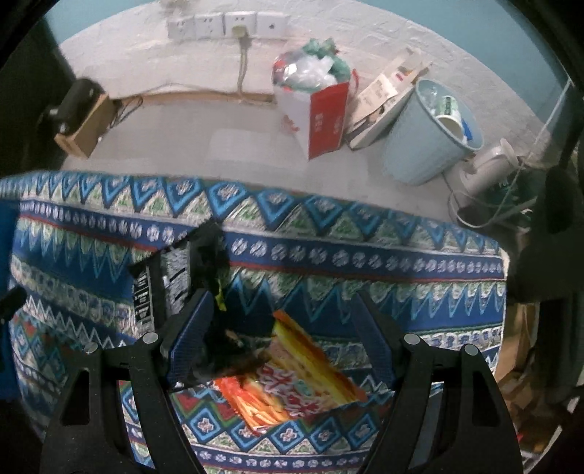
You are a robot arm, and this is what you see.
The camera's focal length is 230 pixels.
The vector from the black snack packet located at (172, 288) to the orange snack packet located at (292, 376) has a length of 0.085m.
The vector from the spot at pixel (427, 271) to the spot at pixel (365, 217) has a length of 0.074m.
The vector from the spot at pixel (158, 174) to the spot at pixel (208, 90) has a length of 0.336m.
The vector from the spot at pixel (193, 271) to the spot at pixel (401, 394) has a length of 0.121m.
The range from the camera to the spot at pixel (427, 271) is 0.161m.
The estimated depth of the spot at pixel (193, 271) from the camera is 0.127m.
